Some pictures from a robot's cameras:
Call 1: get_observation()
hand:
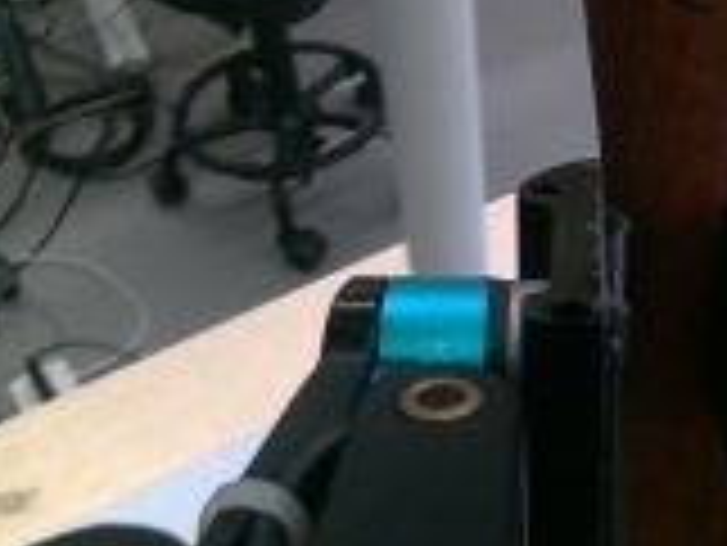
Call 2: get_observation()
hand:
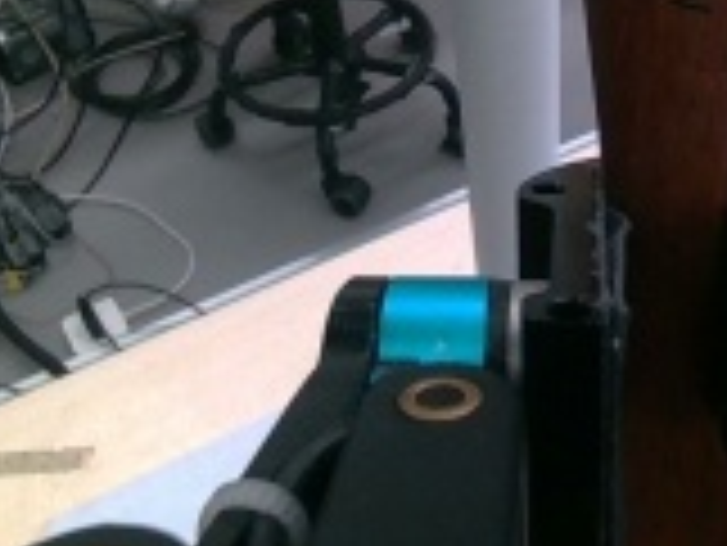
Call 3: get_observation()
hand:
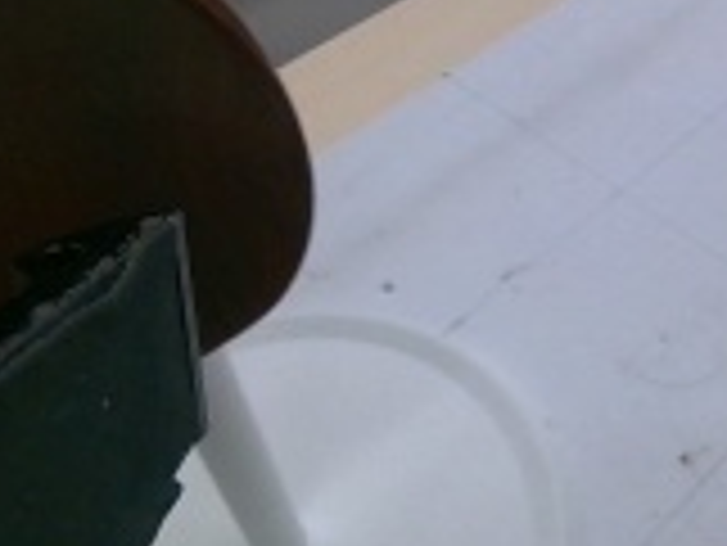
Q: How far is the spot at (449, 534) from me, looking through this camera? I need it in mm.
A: 369
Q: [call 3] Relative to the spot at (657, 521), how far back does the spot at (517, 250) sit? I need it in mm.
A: 91
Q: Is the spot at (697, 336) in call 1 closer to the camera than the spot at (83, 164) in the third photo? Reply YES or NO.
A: YES.
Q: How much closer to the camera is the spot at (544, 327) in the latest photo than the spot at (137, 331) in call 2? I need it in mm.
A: 960
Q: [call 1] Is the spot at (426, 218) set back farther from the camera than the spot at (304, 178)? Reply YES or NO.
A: NO.
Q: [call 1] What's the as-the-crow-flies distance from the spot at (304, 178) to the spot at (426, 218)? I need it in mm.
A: 1370
